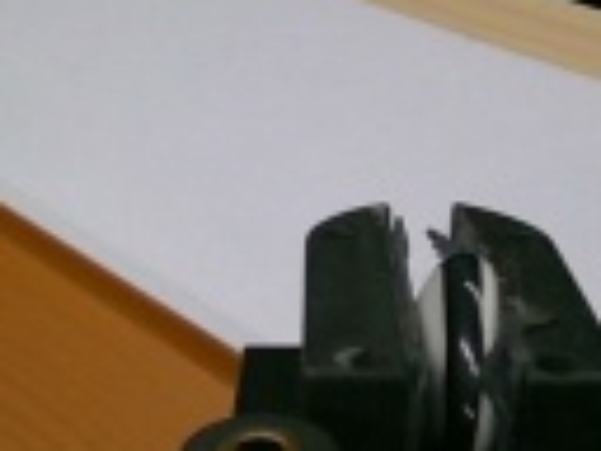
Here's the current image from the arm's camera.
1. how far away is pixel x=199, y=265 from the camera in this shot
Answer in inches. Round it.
16 in
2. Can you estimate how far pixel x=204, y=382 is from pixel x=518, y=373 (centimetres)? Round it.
28 cm
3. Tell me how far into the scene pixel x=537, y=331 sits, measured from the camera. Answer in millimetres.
82 mm
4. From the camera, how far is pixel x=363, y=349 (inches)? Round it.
3 in
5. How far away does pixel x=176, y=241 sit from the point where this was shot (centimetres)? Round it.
42 cm
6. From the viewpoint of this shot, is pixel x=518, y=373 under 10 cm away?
Yes
